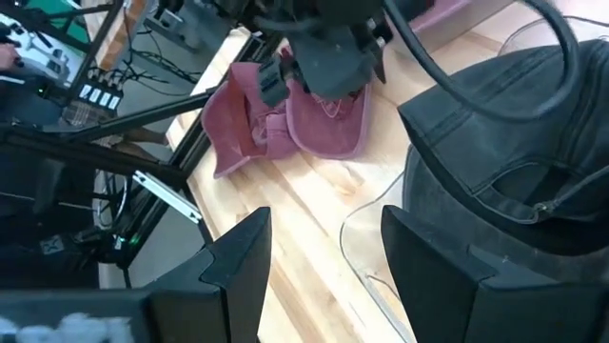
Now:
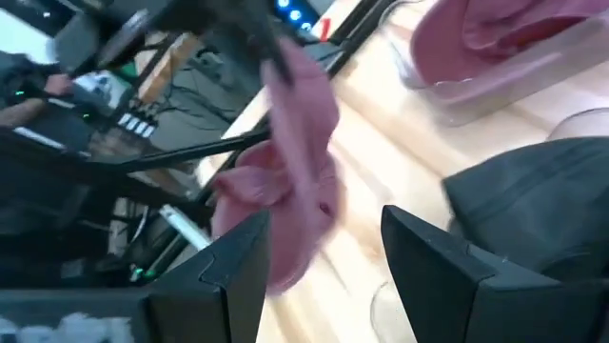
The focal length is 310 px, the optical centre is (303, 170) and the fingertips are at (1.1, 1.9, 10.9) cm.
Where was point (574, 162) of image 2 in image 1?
[518, 76]
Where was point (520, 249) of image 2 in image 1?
[474, 164]
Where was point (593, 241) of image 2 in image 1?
[538, 150]
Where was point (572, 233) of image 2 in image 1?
[520, 145]
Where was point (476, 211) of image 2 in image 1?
[430, 132]
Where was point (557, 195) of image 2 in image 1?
[505, 110]
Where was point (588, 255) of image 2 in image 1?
[535, 164]
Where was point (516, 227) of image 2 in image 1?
[469, 142]
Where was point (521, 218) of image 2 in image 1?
[474, 134]
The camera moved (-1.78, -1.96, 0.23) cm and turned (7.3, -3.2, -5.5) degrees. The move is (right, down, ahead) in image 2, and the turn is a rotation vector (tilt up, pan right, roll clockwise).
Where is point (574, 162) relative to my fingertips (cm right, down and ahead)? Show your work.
Same point in image 1: (518, 76)
Lens distortion: small
Without the rotation = (518, 76) rotated by (-7.3, 3.2, 5.5) degrees = (545, 137)
Parallax in x = 545 - 574 = -29 px
Pixels from centre = 545 - 303 = 242 px
Depth = (focal length * move right - pixels from centre * move ahead) / parallax = (310 * (-1.78) - 242 * 0.23) / (-29) = (-551.8 - 55.66) / (-29) = -607.46 / (-29) = 20.9 cm
Right of the camera ~ 18.6 cm
Down from the camera ~ -0.5 cm
From the fingertips = (right, down, depth) - fingertips = (18.6, -0.5, 20.9) - (1.1, 1.9, 10.9) = (17.5, -2.4, 10.0) cm
Would closing now pinch that exact spot? no
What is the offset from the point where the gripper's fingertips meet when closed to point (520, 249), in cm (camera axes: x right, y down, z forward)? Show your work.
Same point in image 1: (474, 164)
Lens distortion: small
Without the rotation = (474, 164) rotated by (-7.3, 3.2, 5.5) degrees = (497, 222)
Parallax in y = 222 - 249 = -27 px
Pixels from centre = 222 - 170 = 52 px
Depth = (focal length * move down - pixels from centre * move ahead) / parallax = (310 * (-1.96) - 52 * 0.23) / (-27) = (-607.6 - 11.96) / (-27) = -619.56 / (-27) = 22.9 cm
Right of the camera ~ 16.3 cm
Down from the camera ~ 5.9 cm
From the fingertips = (right, down, depth) - fingertips = (16.3, 5.9, 22.9) - (1.1, 1.9, 10.9) = (15.2, 4.0, 12.0) cm
Would closing now pinch that exact spot? no
